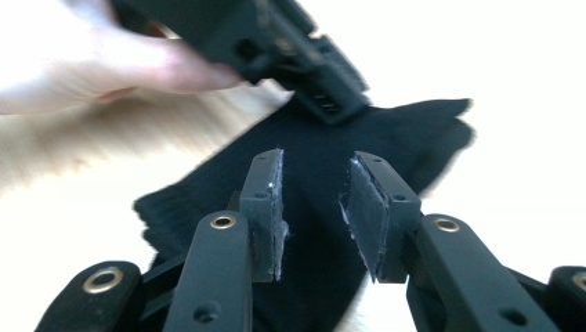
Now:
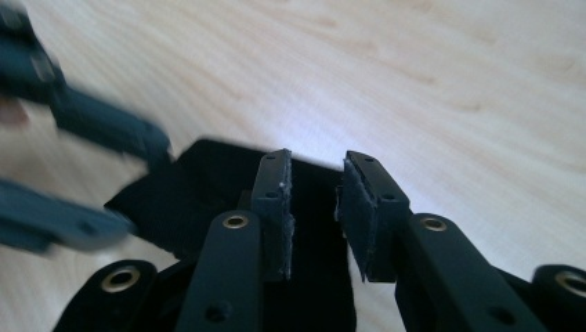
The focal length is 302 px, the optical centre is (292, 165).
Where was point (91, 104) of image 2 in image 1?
moved
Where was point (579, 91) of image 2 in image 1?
out of view
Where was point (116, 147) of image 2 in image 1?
moved
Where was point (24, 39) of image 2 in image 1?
moved
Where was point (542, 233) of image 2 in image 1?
out of view
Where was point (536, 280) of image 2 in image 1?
on the gripper
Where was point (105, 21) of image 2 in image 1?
out of view
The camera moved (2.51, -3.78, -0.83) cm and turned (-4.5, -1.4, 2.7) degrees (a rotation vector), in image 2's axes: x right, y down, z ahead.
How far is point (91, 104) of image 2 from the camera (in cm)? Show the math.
Same point in image 1: it moved, so can't triangulate
Depth by eye ≈ 10.9 cm
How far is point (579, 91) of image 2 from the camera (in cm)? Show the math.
Same point in image 1: out of view, so can't triangulate
Depth by eye ≈ 18.7 cm
